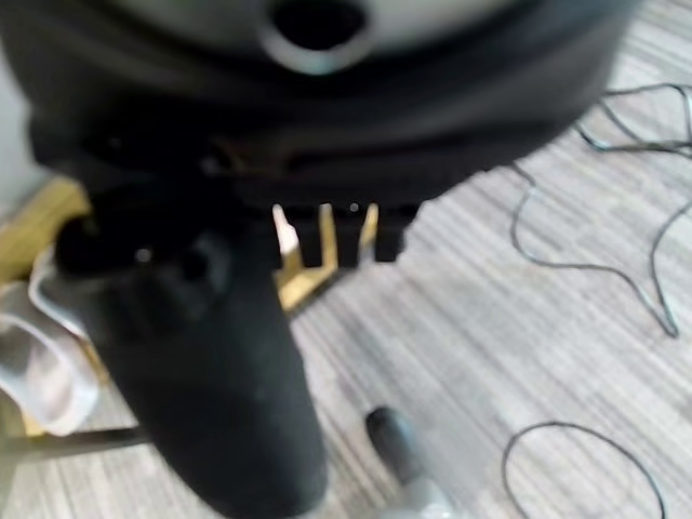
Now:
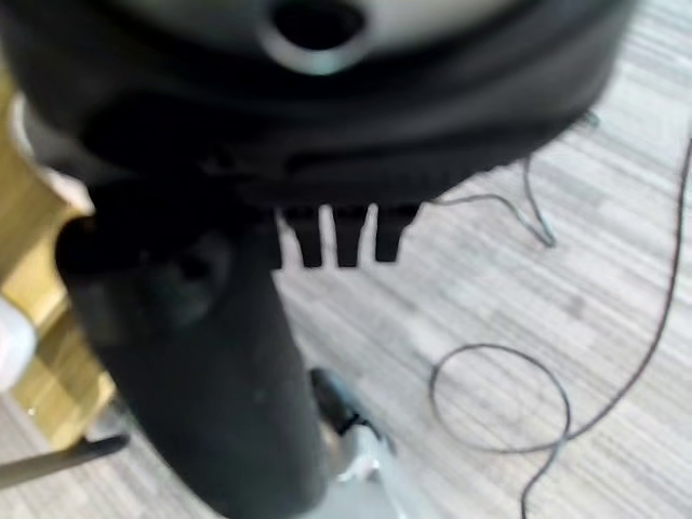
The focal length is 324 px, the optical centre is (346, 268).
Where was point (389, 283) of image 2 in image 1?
[478, 337]
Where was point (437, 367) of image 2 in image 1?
[516, 436]
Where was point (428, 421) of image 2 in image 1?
[498, 492]
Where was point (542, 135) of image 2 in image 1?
on the gripper
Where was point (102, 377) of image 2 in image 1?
hidden
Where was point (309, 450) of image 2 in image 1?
on the gripper
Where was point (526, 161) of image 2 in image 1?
[653, 236]
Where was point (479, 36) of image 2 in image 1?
on the gripper
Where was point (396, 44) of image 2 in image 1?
on the gripper
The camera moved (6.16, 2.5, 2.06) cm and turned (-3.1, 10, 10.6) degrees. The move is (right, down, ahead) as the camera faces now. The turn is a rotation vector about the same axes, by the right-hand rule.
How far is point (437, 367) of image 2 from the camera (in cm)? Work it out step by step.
Match in image 1: (516, 436)
Lens distortion: small
Corrected for the turn = (516, 436) rotated by (3.1, -10, -10.6) degrees = (470, 377)
Parallax in x = 470 - 437 = 33 px
Pixels from centre = 470 - 346 = 124 px
Depth = (focal length · move right - pixels from centre · move ahead) / parallax = (324 · 6.16 - 124 · 2.06) / 33 = (1995.84 - 255.44) / 33 = 1740.4 / 33 = 52.7 cm
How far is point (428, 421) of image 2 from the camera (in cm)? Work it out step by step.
Match in image 1: (498, 492)
Lens distortion: small
Corrected for the turn = (498, 492) rotated by (3.1, -10, -10.6) degrees = (463, 429)
Parallax in x = 463 - 428 = 35 px
Pixels from centre = 463 - 346 = 117 px
Depth = (focal length · move right - pixels from centre · move ahead) / parallax = (324 · 6.16 - 117 · 2.06) / 35 = (1995.84 - 241.02) / 35 = 1754.82 / 35 = 50.1 cm
